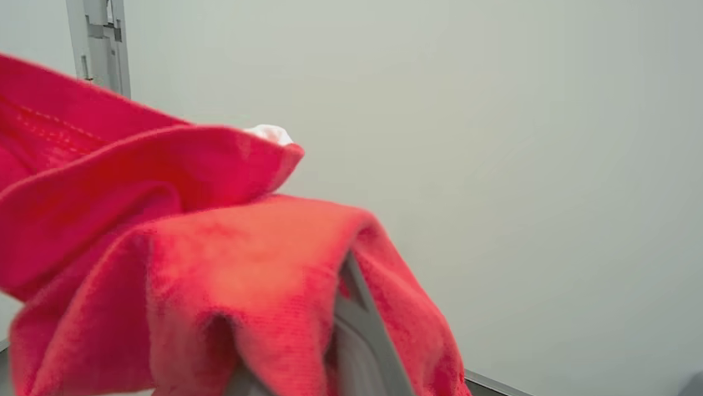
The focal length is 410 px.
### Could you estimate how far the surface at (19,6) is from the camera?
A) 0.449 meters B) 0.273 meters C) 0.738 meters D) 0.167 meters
A

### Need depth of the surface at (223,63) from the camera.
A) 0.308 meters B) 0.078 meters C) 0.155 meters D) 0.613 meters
D

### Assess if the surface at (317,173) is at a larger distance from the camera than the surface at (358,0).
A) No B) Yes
B

